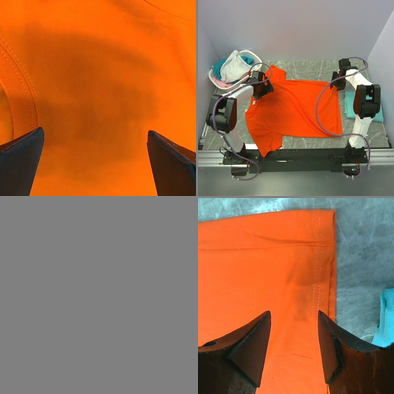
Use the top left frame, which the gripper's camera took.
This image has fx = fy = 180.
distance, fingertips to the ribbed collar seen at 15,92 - 7.5cm.
